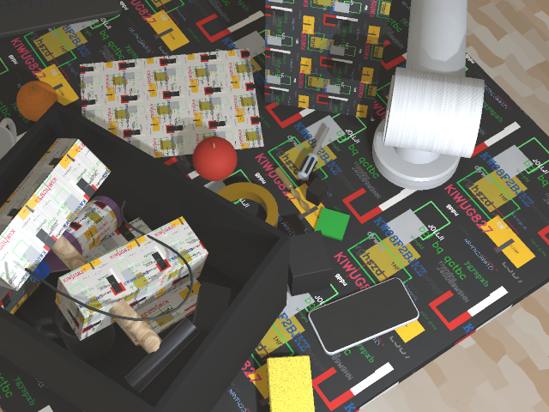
Which has more distance from the camera: pixel [347, 94] or the bottle seen at [84, 233]?

pixel [347, 94]

The block seen at [316, 191] — depth? Give it in m. Just the number.

1.59

Does the gap between the lens and pixel [232, 228] exceed 1 metre? Answer yes or no.

Yes.

Depth of pixel [428, 147] from the viewer? Give it in m. Just the number.

1.37

